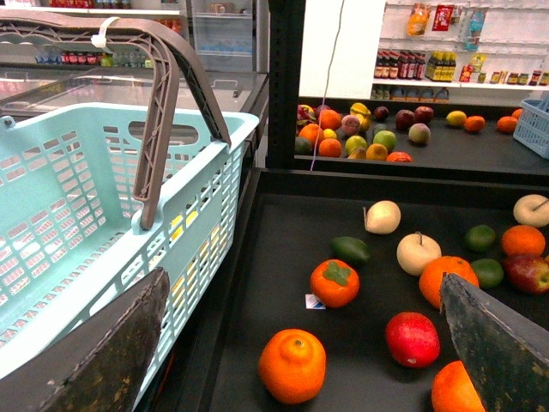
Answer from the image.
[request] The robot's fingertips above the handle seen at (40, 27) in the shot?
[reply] Nope
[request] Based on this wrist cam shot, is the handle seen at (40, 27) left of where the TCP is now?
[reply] Yep
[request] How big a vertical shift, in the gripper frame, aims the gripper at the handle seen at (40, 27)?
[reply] 6.1 centimeters up
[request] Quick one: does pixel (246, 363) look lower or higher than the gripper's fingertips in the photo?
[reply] Lower
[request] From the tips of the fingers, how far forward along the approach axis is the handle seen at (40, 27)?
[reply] Approximately 19.5 centimeters
